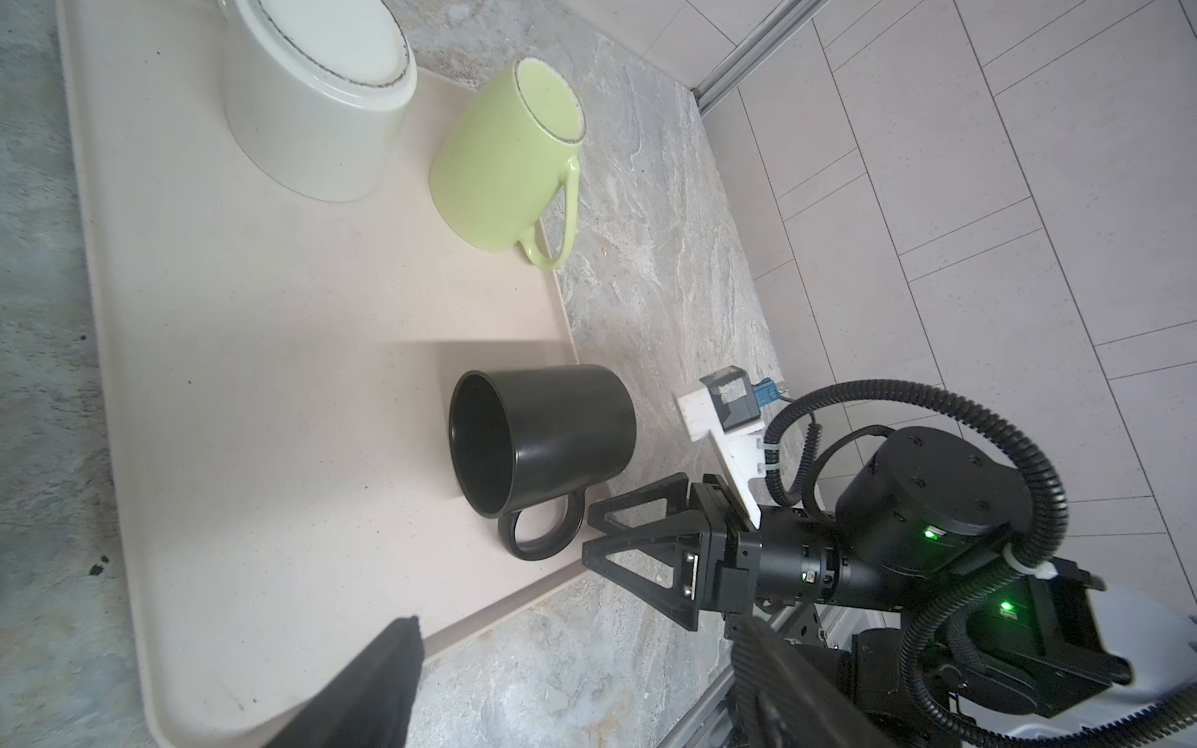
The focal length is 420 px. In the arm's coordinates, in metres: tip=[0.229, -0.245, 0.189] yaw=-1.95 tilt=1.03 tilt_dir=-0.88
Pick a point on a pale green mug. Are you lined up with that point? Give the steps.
Pale green mug: pixel (505, 162)
Where the gripper would land, going straight down: (360, 609)
Offset right in the image ≈ 0.022 m
Offset up in the image ≈ 0.249 m
Image right, in the arm's axes = (cos(yaw), sin(yaw)) = (cos(-1.95), sin(-1.95)) = (-0.370, -0.929)
Image up, in the arm's axes = (-sin(yaw), cos(yaw)) = (0.929, -0.370)
Move = offset right × image right + offset up × image up = 0.022 × (-0.370, -0.929) + 0.249 × (0.929, -0.370) = (0.223, -0.113) m
Goal = tip + move = (0.229, -0.245) + (0.223, -0.113) = (0.452, -0.358) m
Distance to move = √(0.223² + (-0.113)²) = 0.250 m
Lined up (within 0.02 m)? 0.250 ≥ 0.02, so no
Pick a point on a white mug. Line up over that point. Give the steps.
White mug: pixel (318, 58)
Where the gripper would land, going straight down: (360, 609)
Offset right in the image ≈ -0.081 m
Offset up in the image ≈ 0.227 m
Image right, in the arm's axes = (cos(yaw), sin(yaw)) = (cos(-1.95), sin(-1.95)) = (-0.370, -0.929)
Image up, in the arm's axes = (-sin(yaw), cos(yaw)) = (0.929, -0.370)
Move = offset right × image right + offset up × image up = -0.081 × (-0.370, -0.929) + 0.227 × (0.929, -0.370) = (0.241, -0.009) m
Goal = tip + move = (0.229, -0.245) + (0.241, -0.009) = (0.470, -0.254) m
Distance to move = √(0.241² + (-0.009)²) = 0.241 m
Lined up before the move (within 0.02 m)? 0.241 ≥ 0.02, so no
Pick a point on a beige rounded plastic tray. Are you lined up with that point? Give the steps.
Beige rounded plastic tray: pixel (297, 320)
Where the gripper would land, going straight down: (360, 609)
Offset right in the image ≈ -0.061 m
Offset up in the image ≈ 0.142 m
Image right, in the arm's axes = (cos(yaw), sin(yaw)) = (cos(-1.95), sin(-1.95)) = (-0.370, -0.929)
Image up, in the arm's axes = (-sin(yaw), cos(yaw)) = (0.929, -0.370)
Move = offset right × image right + offset up × image up = -0.061 × (-0.370, -0.929) + 0.142 × (0.929, -0.370) = (0.154, 0.004) m
Goal = tip + move = (0.229, -0.245) + (0.154, 0.004) = (0.383, -0.241) m
Distance to move = √(0.154² + 0.004²) = 0.154 m
Lined up (within 0.02 m)? 0.154 ≥ 0.02, so no
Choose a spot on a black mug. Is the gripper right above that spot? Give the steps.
Black mug: pixel (542, 427)
Where the gripper would land, going straight down: (360, 609)
Offset right in the image ≈ 0.059 m
Offset up in the image ≈ 0.087 m
Image right, in the arm's axes = (cos(yaw), sin(yaw)) = (cos(-1.95), sin(-1.95)) = (-0.370, -0.929)
Image up, in the arm's axes = (-sin(yaw), cos(yaw)) = (0.929, -0.370)
Move = offset right × image right + offset up × image up = 0.059 × (-0.370, -0.929) + 0.087 × (0.929, -0.370) = (0.059, -0.087) m
Goal = tip + move = (0.229, -0.245) + (0.059, -0.087) = (0.288, -0.332) m
Distance to move = √(0.059² + (-0.087)²) = 0.105 m
Lined up (within 0.02 m)? 0.105 ≥ 0.02, so no
